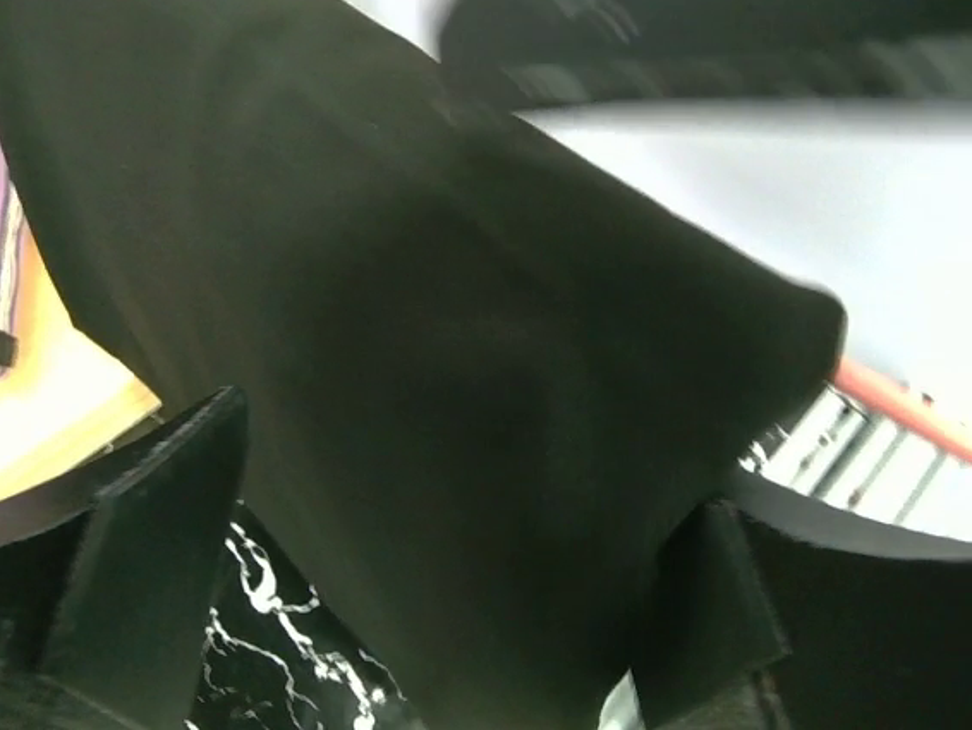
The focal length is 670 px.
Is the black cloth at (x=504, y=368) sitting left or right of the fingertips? Right, judging by the image.
